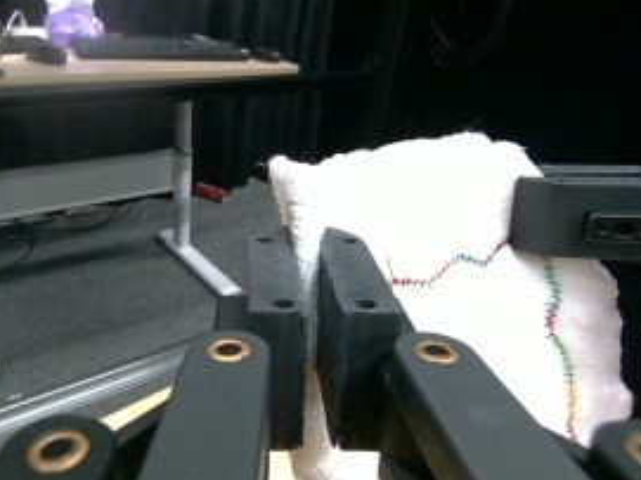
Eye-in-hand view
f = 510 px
(1) What's the z-distance of the spot @ [43, 69] from the camera?
Solution: 991 mm
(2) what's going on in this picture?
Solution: a black robot gripper is pinching the edge of a white cloth with colorful zigzag stitching, while another black gripper part touches it on the right and a table with a keyboard stands in the background.
(3) Which is farther out, the surface at [53, 74] or the surface at [571, 31]?
Solution: The surface at [571, 31]
(4) How far into the scene is the surface at [507, 410], counting from the camera?
Solution: 61 mm
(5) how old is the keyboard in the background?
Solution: i can't tell its age from a photo.
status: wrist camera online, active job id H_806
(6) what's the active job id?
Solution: it's H_806
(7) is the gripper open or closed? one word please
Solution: closed
(8) Estimate how far the surface at [13, 183] lies from the surface at [171, 251] in the physical scene.
Solution: 619 mm
